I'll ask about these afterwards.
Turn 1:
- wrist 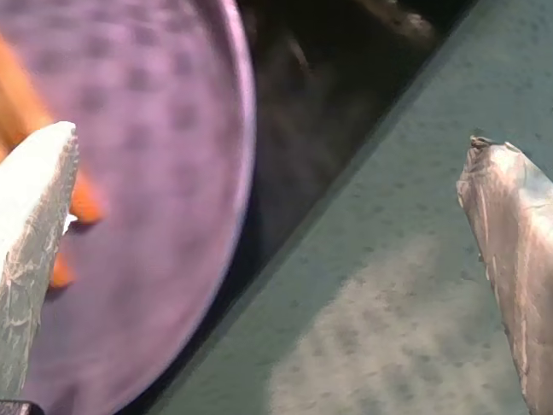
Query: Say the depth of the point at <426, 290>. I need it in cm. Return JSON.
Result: {"answer_cm": 23.8}
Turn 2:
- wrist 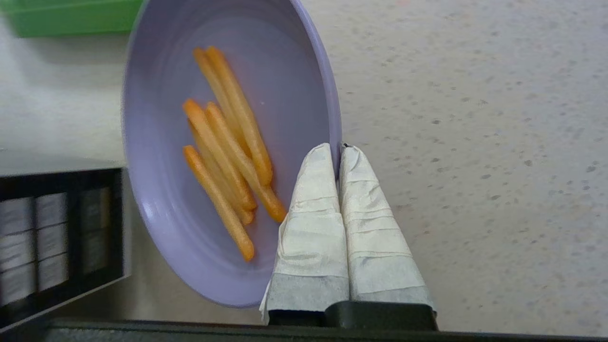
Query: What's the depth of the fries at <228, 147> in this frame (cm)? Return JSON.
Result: {"answer_cm": 18.8}
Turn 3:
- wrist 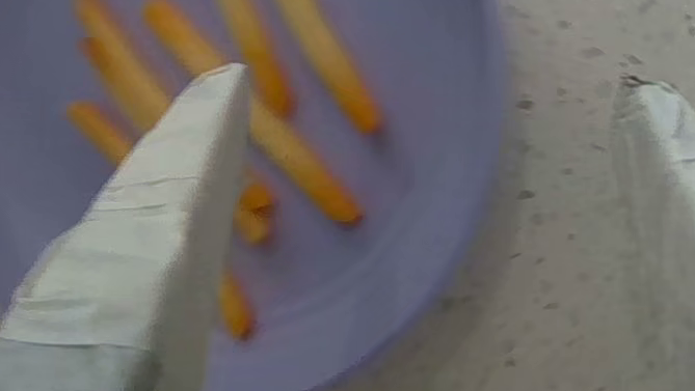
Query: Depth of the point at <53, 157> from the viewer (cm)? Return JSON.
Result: {"answer_cm": 24.1}
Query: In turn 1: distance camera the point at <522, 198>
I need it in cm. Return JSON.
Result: {"answer_cm": 10.0}
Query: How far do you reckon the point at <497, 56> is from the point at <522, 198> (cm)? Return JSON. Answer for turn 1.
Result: {"answer_cm": 14.7}
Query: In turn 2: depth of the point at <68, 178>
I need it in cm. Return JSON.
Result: {"answer_cm": 23.5}
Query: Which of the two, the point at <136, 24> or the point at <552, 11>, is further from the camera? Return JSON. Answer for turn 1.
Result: {"answer": "point at <552, 11>"}
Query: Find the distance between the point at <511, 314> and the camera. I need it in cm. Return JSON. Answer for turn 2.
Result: {"answer_cm": 19.9}
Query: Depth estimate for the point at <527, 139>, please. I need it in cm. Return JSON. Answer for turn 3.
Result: {"answer_cm": 18.8}
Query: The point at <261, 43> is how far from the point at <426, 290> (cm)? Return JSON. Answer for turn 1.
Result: {"answer_cm": 12.3}
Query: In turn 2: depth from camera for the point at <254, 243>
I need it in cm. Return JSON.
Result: {"answer_cm": 19.3}
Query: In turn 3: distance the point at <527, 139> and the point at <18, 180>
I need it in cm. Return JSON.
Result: {"answer_cm": 17.6}
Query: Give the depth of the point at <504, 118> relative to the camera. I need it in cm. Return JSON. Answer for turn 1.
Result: {"answer_cm": 22.7}
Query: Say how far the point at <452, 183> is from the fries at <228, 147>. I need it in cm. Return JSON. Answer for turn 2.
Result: {"answer_cm": 15.0}
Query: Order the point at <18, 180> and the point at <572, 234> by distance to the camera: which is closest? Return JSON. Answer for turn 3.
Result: {"answer": "point at <572, 234>"}
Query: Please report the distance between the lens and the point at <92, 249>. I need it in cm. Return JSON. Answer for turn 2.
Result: {"answer_cm": 24.5}
